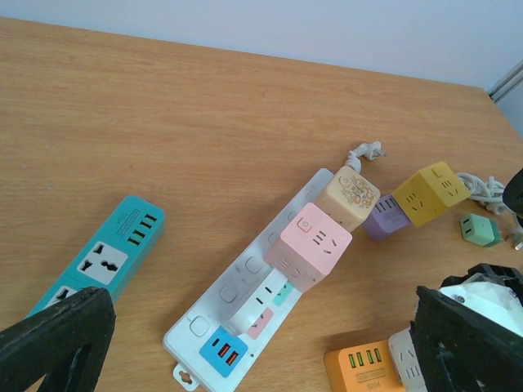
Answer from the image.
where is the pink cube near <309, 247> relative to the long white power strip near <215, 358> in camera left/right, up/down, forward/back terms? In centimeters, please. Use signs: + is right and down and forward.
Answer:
[+8.7, -9.7, +2.0]
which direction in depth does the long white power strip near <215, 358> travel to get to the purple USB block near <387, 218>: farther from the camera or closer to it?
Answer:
farther
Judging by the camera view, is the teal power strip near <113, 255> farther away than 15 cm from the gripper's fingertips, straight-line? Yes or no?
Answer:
yes
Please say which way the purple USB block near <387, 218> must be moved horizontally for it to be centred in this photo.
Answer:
left
